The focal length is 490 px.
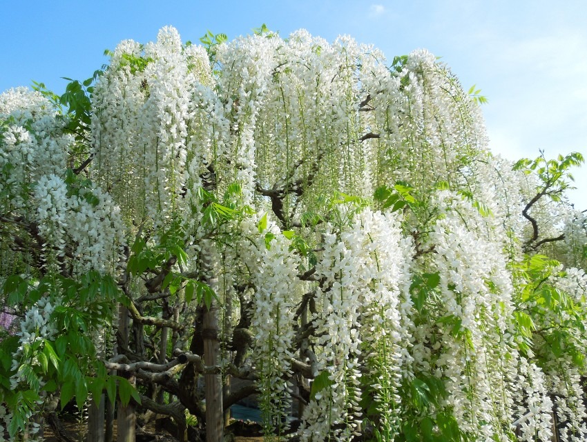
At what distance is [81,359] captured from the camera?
11.6 ft

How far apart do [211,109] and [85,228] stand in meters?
1.43

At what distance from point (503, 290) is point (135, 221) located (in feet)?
12.3

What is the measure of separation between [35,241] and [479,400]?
4509mm

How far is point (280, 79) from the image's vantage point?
4.66m

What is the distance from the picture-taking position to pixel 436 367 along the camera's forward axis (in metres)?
3.52

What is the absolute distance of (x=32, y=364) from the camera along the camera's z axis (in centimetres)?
317

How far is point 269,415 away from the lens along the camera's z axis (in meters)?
3.29

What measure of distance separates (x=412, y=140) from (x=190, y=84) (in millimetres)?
1985

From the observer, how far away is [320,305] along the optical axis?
3.99 metres

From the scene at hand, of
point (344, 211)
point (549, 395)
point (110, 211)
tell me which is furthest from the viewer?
point (549, 395)

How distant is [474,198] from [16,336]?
12.0ft

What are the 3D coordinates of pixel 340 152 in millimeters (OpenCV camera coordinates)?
(429, -620, 4453)

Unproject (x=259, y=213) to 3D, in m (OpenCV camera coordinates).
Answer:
(-0.26, -0.06, 3.67)

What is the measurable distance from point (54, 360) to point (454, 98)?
3.89 m

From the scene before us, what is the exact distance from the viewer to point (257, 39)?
4.48m

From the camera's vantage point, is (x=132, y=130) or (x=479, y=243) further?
(x=132, y=130)

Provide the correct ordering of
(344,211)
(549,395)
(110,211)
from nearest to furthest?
(344,211) → (110,211) → (549,395)

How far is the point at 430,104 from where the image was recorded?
4531 mm

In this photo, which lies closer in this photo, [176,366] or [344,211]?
[344,211]

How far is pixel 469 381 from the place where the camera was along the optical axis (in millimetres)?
3291

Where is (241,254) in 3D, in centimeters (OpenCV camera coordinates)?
(-39, 25, 369)

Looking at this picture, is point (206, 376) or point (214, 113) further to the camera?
point (206, 376)
